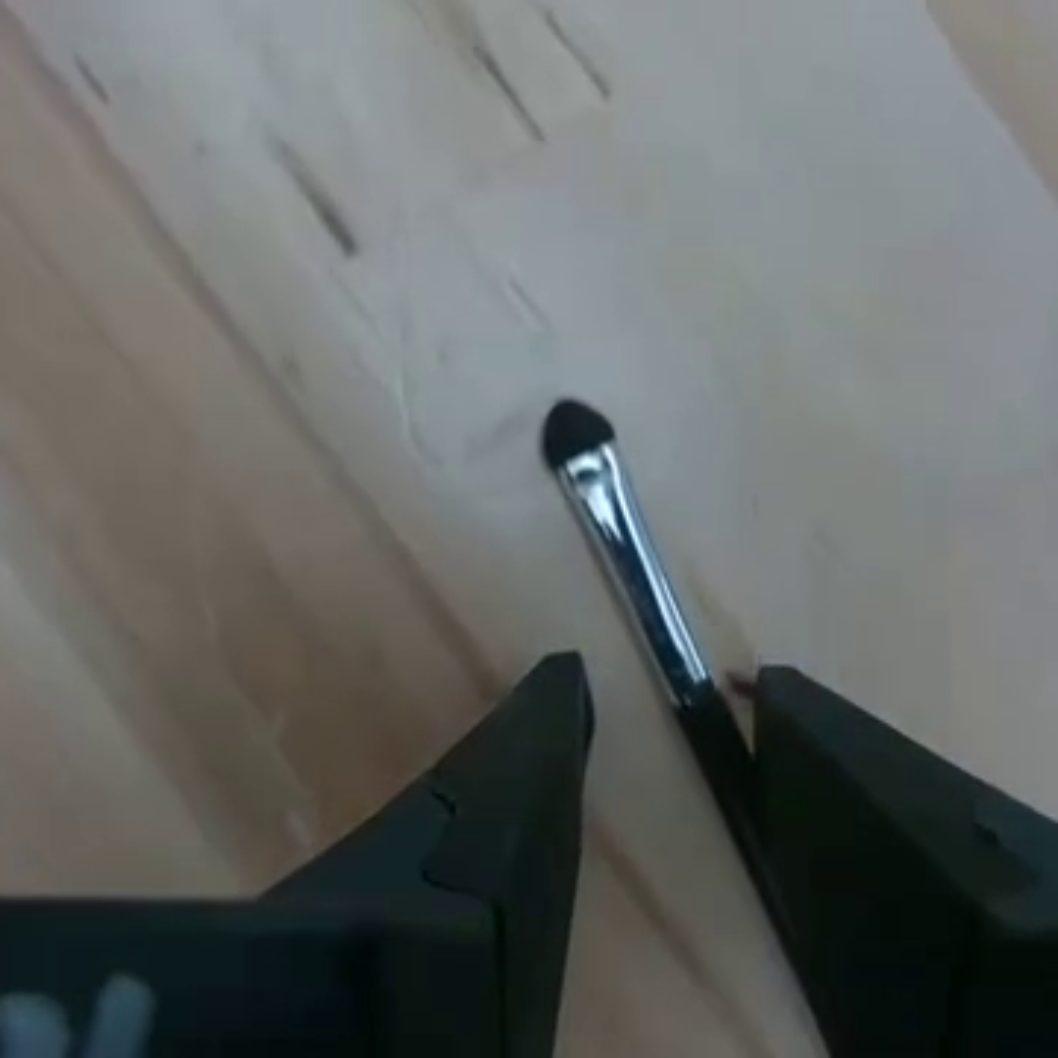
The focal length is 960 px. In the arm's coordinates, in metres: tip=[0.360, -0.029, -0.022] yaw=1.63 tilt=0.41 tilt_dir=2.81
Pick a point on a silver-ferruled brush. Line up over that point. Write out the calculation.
Silver-ferruled brush: pixel (618, 530)
Spot straight below the gripper: (669, 699)
Error right in the picture ≈ -0.007 m
Error up in the picture ≈ 0.018 m
Picture right, in the arm's axes = (cos(yaw), sin(yaw)) = (cos(1.63), sin(1.63)) = (-0.059, 0.998)
Picture up, in the arm's axes = (-sin(yaw), cos(yaw)) = (-0.998, -0.059)
Move = error right × picture right + error up × picture up = -0.007 × (-0.059, 0.998) + 0.018 × (-0.998, -0.059) = (-0.018, -0.008) m
Target = tip + move = (0.360, -0.029) + (-0.018, -0.008) = (0.342, -0.037) m
Length of the move = √((-0.018)² + (-0.008)²) = 0.01970 m
Lined up before the move (within 0.02 m)? 0.01970 < 0.02, so yes
